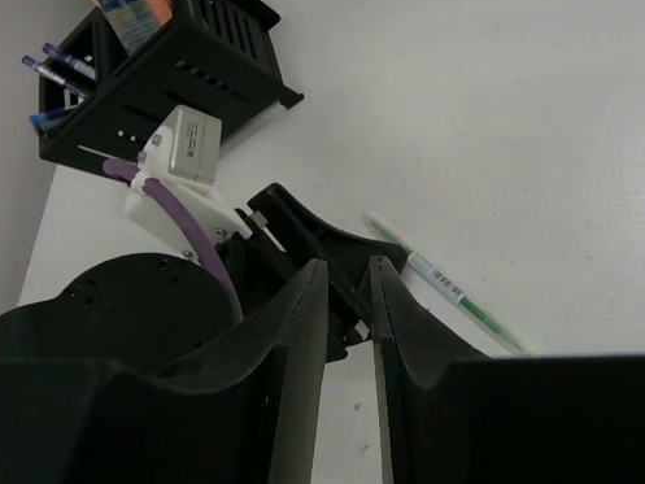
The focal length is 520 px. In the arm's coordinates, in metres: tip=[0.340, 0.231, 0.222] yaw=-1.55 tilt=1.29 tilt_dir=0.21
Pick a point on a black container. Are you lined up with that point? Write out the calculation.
Black container: pixel (210, 61)
Going straight down, the gripper lands at: (539, 330)
Error right in the picture ≈ -0.193 m
Error up in the picture ≈ 0.201 m
Picture right, in the arm's axes = (cos(yaw), sin(yaw)) = (cos(-1.55), sin(-1.55)) = (0.021, -1.000)
Picture up, in the arm's axes = (-sin(yaw), cos(yaw)) = (1.000, 0.021)
Move = error right × picture right + error up × picture up = -0.193 × (0.021, -1.000) + 0.201 × (1.000, 0.021) = (0.197, 0.197) m
Goal = tip + move = (0.340, 0.231) + (0.197, 0.197) = (0.537, 0.428) m
Length of the move = √(0.197² + 0.197²) = 0.279 m
Lined up (within 0.02 m)? 0.279 ≥ 0.02, so no
